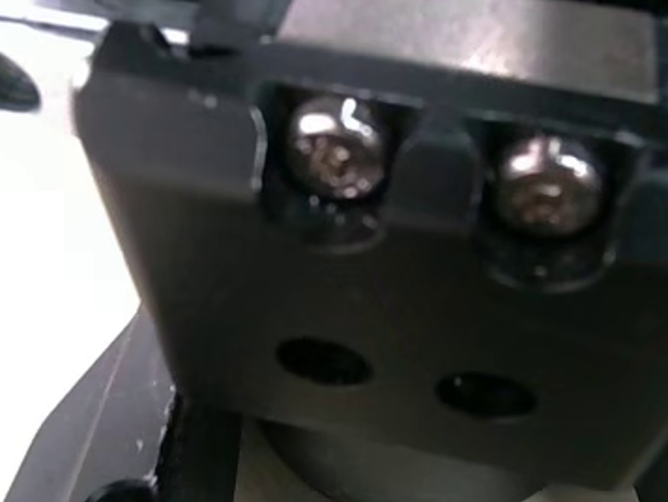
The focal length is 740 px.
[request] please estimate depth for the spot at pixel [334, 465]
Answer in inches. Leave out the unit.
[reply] 2.9
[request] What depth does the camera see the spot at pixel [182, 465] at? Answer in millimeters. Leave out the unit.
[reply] 63
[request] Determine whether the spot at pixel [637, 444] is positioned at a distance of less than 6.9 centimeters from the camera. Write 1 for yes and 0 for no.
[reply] 1
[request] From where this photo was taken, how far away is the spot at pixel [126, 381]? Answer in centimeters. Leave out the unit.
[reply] 6.8
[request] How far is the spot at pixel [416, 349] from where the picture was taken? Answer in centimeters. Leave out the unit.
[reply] 4.8
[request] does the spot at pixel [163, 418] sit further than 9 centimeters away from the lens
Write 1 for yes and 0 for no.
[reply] 0
